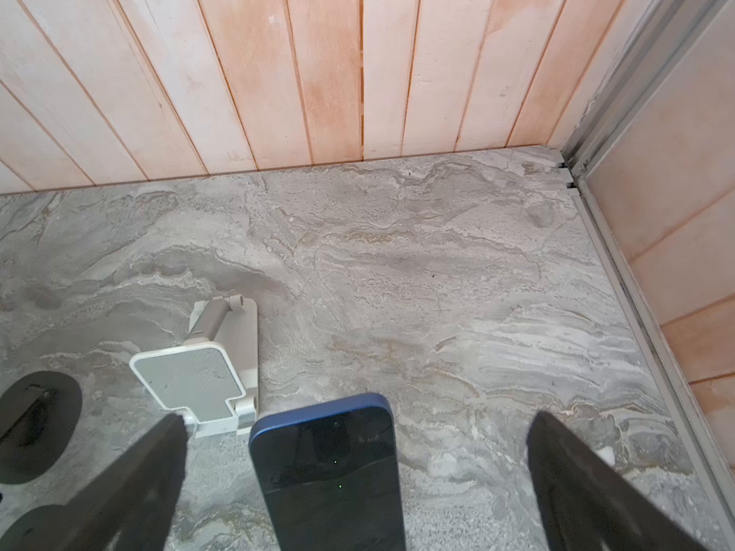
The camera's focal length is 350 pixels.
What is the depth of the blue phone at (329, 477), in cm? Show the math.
Physical span ≈ 7.1 cm
Edges: (259, 485), (398, 471)
Span in pixels = √((398 − 259)² + (485 − 471)²) = 140 px
Depth = focal length × physical span / span in pixels = 350 × 7.1 / 140 = 17.8 cm
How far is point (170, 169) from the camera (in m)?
0.45
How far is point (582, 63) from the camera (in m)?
0.37
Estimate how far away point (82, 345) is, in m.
0.35
